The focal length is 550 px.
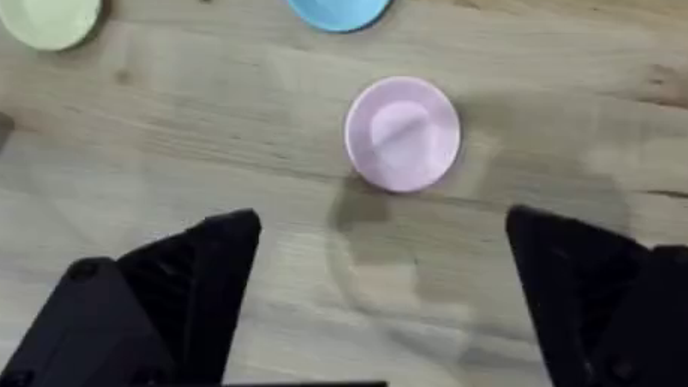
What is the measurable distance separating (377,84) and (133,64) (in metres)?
0.179

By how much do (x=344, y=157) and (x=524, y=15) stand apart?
0.157 metres

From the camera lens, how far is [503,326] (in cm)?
38.6

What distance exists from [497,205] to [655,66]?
0.140m

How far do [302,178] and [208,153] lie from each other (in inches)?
2.81

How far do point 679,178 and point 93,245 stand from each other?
0.423 meters

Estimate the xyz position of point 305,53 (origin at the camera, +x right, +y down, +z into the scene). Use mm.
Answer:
(-27, -99, 386)

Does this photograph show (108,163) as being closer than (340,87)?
No

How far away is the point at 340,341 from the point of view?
0.404 meters

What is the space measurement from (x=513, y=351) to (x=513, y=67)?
0.200m

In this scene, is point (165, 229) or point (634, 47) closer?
point (634, 47)

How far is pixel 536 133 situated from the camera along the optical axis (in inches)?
14.49

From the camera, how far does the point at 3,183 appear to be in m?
0.429

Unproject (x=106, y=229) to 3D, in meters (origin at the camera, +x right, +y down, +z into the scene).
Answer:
(-0.176, 0.027, 0.422)

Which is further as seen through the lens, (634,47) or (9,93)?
(9,93)

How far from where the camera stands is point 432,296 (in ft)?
1.282

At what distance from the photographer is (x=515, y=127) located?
1.213 feet

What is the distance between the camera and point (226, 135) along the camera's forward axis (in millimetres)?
400

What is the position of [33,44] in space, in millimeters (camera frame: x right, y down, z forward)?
(-221, -107, 403)

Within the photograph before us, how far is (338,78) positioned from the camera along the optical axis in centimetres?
38.4

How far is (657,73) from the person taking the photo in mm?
353
